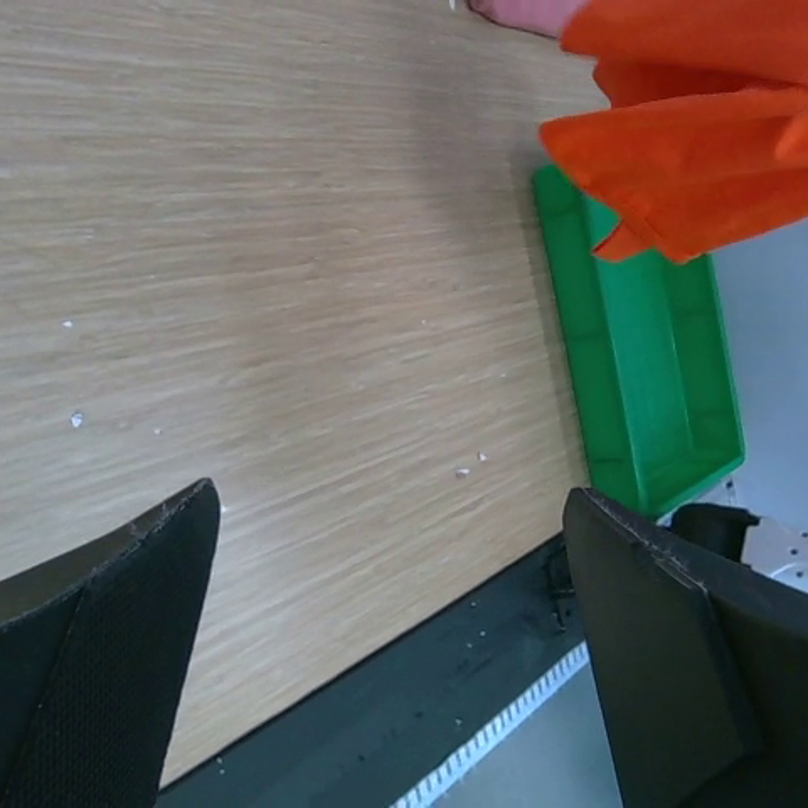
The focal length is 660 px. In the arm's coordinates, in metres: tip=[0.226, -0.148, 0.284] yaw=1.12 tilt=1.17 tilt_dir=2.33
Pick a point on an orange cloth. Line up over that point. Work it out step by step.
Orange cloth: at (758, 113)
Spot straight below the gripper: (75, 502)
Offset right in the picture ≈ 0.251 m
Offset up in the picture ≈ 0.202 m
Picture right, in the arm's axes = (cos(yaw), sin(yaw)) = (cos(1.12), sin(1.12)) = (0.436, 0.900)
Picture up, in the arm's axes = (-sin(yaw), cos(yaw)) = (-0.900, 0.436)
Move = offset right * picture right + offset up * picture up = 0.251 * (0.436, 0.900) + 0.202 * (-0.900, 0.436) = (-0.072, 0.314) m
Goal = tip + move = (0.226, -0.148) + (-0.072, 0.314) = (0.154, 0.166) m
Distance to move = sqrt((-0.072)^2 + 0.314^2) = 0.322 m
Lined up before the move (within 0.02 m)? 0.322 >= 0.02, so no
